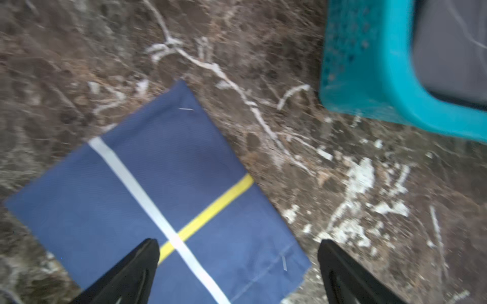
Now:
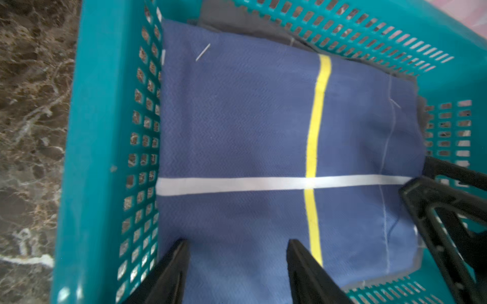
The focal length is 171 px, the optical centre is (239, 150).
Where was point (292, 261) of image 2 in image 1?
on the gripper
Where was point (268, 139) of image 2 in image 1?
out of view
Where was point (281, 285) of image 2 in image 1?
out of view
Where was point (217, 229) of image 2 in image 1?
out of view
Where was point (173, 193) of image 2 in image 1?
out of view
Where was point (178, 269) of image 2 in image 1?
on the gripper
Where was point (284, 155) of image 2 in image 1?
out of view
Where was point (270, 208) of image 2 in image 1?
out of view
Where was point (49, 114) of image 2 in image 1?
out of view
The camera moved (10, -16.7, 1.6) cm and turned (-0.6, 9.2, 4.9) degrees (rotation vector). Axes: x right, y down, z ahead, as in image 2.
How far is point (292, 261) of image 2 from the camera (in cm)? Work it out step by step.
Same point in image 1: it moves with the camera, so can't triangulate
Estimated depth ≈ 8.7 cm
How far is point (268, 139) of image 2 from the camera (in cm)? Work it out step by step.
Same point in image 1: out of view, so can't triangulate
Estimated depth ≈ 10.8 cm
